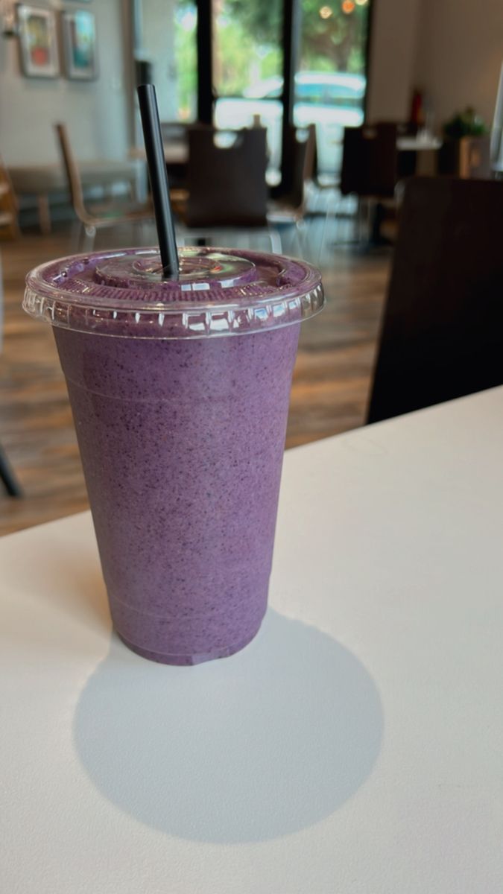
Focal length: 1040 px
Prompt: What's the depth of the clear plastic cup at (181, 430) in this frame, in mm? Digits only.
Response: 383

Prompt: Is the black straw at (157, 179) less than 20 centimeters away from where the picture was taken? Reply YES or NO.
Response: NO

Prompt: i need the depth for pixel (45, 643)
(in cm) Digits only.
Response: 44.7

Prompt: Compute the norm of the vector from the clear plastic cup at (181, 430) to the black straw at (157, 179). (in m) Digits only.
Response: 0.091

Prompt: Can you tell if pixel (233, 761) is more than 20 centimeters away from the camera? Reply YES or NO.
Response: YES

